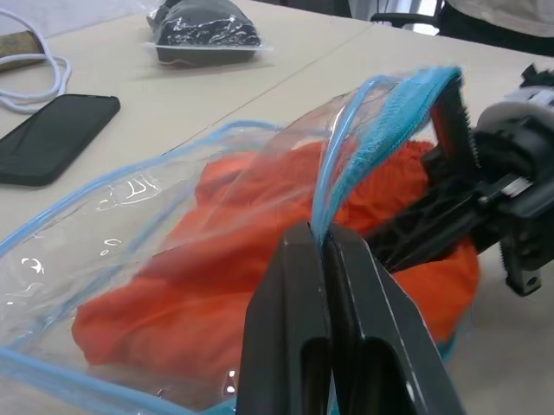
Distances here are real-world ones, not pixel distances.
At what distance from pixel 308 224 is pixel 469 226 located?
0.271 ft

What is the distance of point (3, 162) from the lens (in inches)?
11.62

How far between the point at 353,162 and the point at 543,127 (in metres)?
0.10

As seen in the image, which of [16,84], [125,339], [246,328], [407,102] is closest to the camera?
[246,328]

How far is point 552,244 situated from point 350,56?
1.467 ft

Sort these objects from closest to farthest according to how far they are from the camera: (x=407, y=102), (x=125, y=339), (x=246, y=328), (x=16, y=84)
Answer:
(x=246, y=328)
(x=407, y=102)
(x=125, y=339)
(x=16, y=84)

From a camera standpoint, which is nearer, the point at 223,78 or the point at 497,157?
the point at 497,157

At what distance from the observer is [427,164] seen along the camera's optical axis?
152mm

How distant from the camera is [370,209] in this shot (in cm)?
14.3

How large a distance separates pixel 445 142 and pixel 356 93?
0.155 ft

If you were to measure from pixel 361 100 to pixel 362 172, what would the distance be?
0.105 ft

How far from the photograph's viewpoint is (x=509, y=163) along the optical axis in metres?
0.14

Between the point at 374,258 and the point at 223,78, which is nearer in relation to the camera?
the point at 374,258

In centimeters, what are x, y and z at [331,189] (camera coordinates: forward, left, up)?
(9.3, -1.5, 0.5)

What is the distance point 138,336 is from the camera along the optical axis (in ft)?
0.44

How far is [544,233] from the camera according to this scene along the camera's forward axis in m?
0.13

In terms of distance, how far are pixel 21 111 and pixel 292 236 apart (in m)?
0.42

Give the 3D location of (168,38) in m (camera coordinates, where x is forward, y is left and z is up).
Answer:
(0.426, 0.137, 0.215)

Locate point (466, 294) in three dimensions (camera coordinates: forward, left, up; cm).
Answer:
(12.4, -6.9, -3.1)

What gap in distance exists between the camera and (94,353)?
136 millimetres

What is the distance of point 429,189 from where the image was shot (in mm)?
146

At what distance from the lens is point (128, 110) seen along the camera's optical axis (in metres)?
0.38

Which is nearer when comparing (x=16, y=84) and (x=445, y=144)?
(x=445, y=144)
